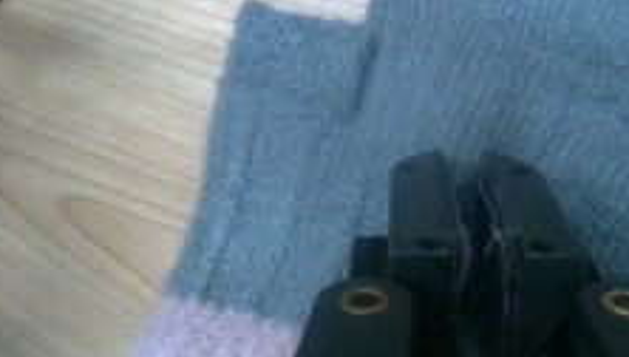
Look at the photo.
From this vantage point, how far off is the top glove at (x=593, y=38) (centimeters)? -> 12.0 centimeters
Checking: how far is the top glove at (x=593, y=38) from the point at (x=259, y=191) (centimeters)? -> 8.0 centimeters
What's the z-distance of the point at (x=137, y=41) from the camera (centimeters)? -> 19.8 centimeters
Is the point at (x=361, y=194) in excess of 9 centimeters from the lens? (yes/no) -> yes
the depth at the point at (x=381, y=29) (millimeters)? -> 149 millimeters
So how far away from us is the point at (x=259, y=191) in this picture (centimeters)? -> 14.3 centimeters
